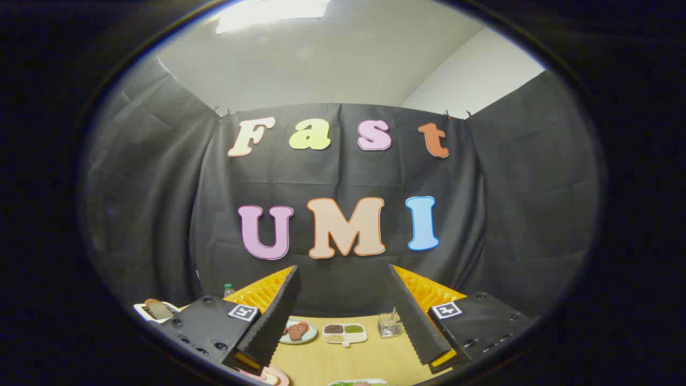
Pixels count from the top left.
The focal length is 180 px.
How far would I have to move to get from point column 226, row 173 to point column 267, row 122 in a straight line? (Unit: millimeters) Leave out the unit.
401
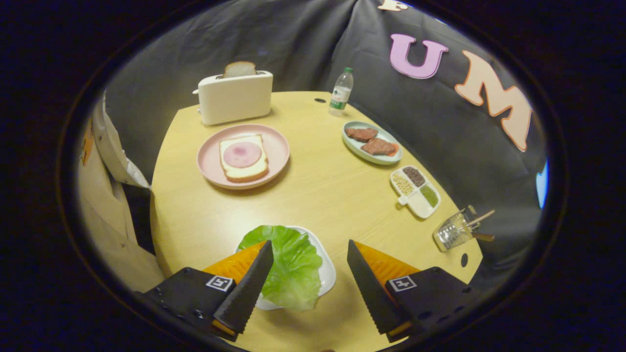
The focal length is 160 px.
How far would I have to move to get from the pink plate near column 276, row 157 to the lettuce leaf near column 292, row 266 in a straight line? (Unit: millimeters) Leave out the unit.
252
